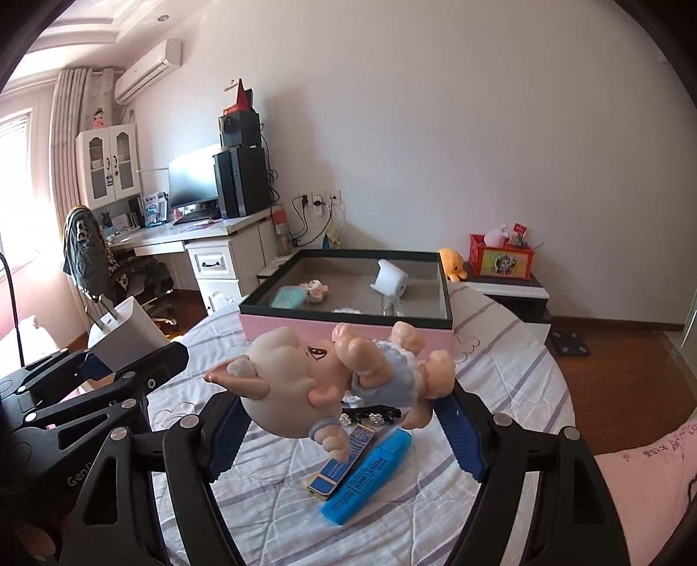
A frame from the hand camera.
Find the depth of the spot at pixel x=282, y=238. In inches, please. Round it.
60
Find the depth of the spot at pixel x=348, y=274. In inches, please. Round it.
21
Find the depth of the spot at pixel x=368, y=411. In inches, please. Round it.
10
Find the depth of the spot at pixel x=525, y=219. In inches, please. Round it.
48
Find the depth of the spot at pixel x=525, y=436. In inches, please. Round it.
2
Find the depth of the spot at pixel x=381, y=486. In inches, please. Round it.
7
